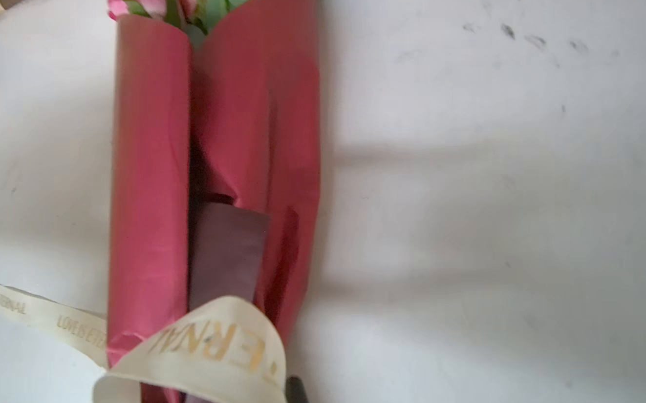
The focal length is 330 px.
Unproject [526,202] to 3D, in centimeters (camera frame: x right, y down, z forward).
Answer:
(9.1, 0.1, 16.2)

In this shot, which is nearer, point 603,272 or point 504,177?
point 603,272

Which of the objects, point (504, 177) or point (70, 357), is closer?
point (504, 177)

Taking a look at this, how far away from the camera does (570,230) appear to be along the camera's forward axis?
0.506 feet

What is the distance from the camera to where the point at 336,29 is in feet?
0.73

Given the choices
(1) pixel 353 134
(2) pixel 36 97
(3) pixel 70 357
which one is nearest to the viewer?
(1) pixel 353 134

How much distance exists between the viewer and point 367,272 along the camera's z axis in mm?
177

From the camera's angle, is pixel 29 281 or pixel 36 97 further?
pixel 36 97

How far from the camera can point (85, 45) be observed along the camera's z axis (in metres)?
0.34

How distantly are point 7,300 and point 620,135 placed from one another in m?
0.46

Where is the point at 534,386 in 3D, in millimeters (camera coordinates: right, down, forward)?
(85, 72, 145)

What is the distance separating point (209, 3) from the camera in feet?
0.68

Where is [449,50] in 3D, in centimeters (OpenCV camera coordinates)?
(6.8, -7.7, 19.2)

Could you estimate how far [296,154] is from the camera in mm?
180

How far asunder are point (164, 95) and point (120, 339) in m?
0.11

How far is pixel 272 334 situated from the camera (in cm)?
9.2

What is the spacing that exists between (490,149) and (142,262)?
175mm

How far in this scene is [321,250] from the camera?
0.619 feet

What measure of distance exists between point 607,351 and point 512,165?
0.257ft

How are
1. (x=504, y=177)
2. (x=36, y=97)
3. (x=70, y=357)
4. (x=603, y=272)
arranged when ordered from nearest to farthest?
(x=603, y=272)
(x=504, y=177)
(x=70, y=357)
(x=36, y=97)

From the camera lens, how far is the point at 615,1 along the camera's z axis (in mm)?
171

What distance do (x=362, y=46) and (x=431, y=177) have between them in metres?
0.09

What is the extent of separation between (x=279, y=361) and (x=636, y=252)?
0.485ft
